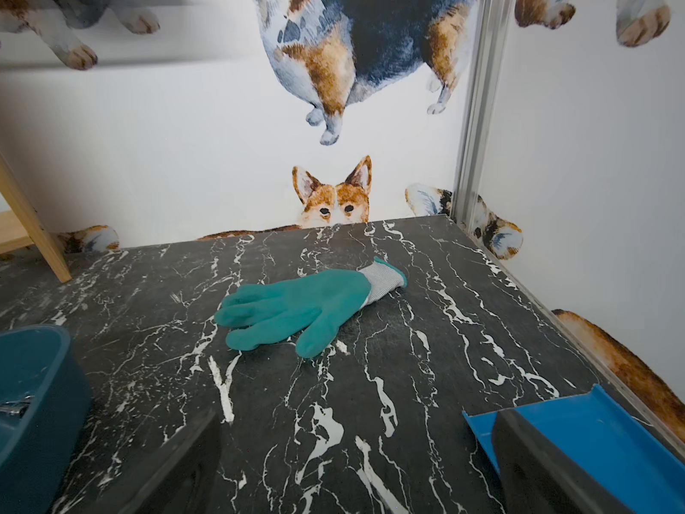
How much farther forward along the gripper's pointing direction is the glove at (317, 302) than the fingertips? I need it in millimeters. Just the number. 215
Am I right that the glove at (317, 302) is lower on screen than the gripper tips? no
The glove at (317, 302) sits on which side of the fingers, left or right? left
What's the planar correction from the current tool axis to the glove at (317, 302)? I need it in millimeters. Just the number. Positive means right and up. [-49, -102]
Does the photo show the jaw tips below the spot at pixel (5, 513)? no
